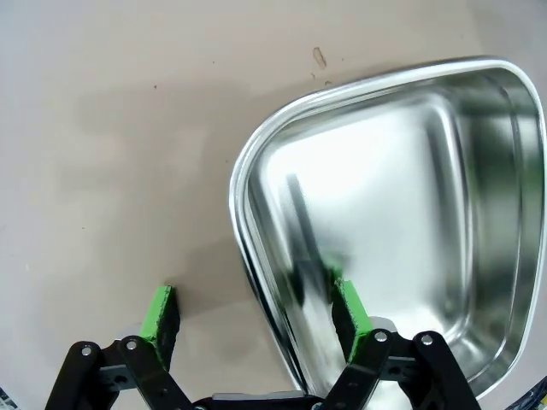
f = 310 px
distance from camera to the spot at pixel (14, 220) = 13 cm
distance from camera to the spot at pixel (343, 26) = 12 cm
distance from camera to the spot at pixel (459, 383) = 7 cm
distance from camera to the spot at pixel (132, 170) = 13 cm
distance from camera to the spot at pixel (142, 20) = 11 cm
